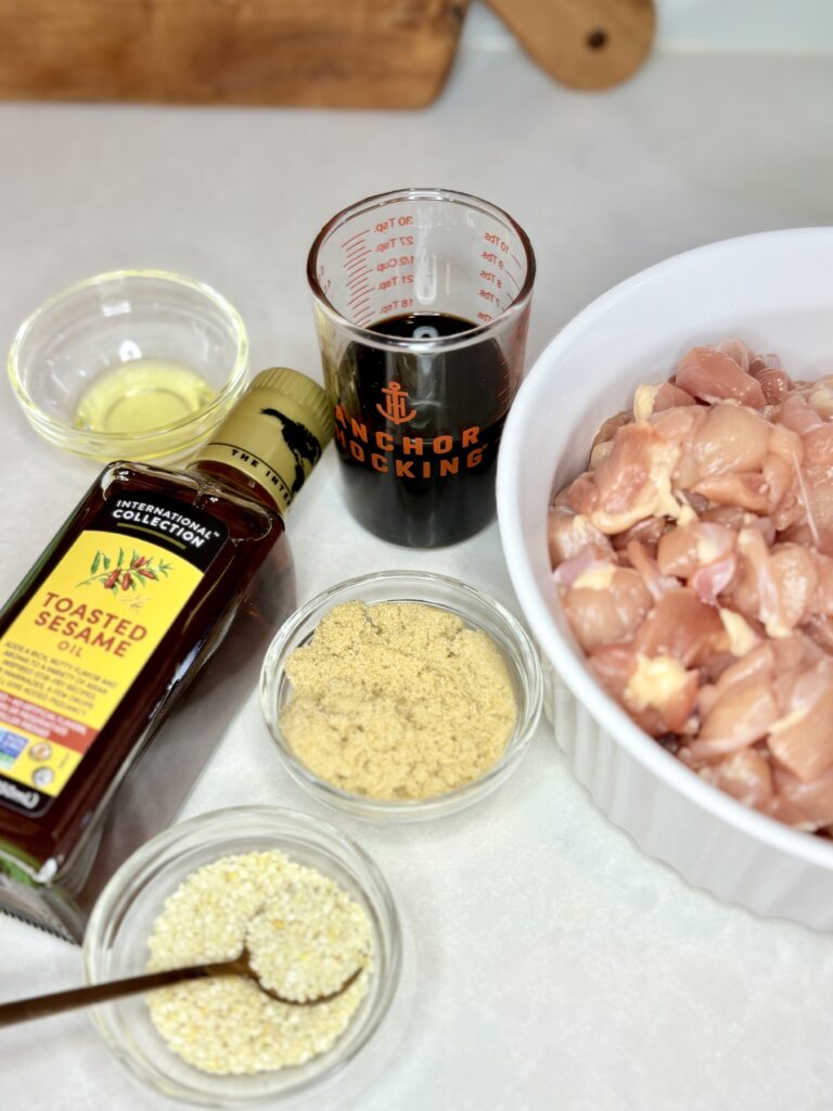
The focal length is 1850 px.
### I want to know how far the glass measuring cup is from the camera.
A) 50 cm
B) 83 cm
A

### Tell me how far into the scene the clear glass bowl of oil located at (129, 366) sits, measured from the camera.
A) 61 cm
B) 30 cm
A

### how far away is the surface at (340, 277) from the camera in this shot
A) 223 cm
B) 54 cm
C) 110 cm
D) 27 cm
B

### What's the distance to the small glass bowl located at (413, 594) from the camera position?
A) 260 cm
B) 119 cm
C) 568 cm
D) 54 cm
D

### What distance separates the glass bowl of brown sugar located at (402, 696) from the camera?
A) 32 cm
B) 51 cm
B

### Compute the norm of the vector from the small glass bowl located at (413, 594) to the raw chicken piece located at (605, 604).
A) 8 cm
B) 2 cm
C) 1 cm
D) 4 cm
A

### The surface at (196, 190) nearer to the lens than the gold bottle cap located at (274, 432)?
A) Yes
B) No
B

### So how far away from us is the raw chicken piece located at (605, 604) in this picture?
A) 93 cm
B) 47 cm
B

